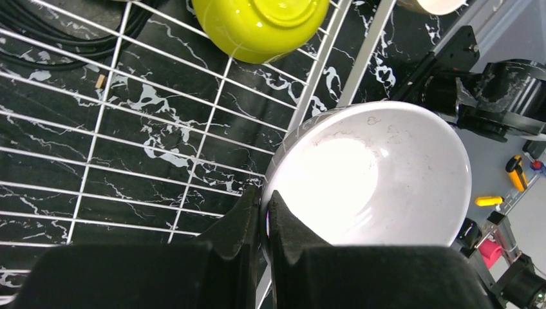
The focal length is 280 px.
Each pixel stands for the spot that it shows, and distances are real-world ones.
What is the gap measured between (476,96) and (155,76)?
1.188 feet

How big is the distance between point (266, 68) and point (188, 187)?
15.9cm

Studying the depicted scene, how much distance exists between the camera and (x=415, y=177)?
16.4 cm

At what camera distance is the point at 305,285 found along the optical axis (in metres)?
0.035

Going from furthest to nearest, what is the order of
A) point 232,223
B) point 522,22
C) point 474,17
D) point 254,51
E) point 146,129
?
point 522,22 → point 474,17 → point 146,129 → point 254,51 → point 232,223

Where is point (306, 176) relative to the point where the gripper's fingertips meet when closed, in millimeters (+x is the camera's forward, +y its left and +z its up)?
(15, -25, 7)

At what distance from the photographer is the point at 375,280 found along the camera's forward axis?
0.030m

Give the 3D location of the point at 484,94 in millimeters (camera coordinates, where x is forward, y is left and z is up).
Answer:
(319, -252, 73)

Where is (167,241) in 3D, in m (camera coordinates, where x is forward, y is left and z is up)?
(0.329, 0.119, -0.100)

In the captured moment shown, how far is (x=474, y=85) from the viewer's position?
340 millimetres

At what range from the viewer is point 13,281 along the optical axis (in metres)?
0.273

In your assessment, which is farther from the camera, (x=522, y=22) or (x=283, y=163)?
(x=522, y=22)

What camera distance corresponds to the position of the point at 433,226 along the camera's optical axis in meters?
0.158

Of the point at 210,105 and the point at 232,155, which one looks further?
the point at 232,155

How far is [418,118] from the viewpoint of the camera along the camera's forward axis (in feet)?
0.422

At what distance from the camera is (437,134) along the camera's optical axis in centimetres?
13.4

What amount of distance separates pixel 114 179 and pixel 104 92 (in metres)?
0.088

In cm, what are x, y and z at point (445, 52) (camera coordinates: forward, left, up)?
(40.0, -25.8, 15.2)

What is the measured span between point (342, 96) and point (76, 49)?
0.285 meters

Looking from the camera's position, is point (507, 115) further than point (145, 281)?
Yes

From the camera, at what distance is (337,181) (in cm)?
17.3

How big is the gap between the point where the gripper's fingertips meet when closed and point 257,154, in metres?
0.190

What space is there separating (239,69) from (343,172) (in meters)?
0.175

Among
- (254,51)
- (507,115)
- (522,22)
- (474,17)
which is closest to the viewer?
(254,51)

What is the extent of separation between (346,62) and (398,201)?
8.85 inches

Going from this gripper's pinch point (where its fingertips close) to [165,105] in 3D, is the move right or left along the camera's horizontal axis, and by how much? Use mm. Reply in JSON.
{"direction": "left", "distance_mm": 99}

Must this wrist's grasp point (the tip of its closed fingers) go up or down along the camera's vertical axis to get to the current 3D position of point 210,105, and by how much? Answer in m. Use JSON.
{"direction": "up", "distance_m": 0.072}
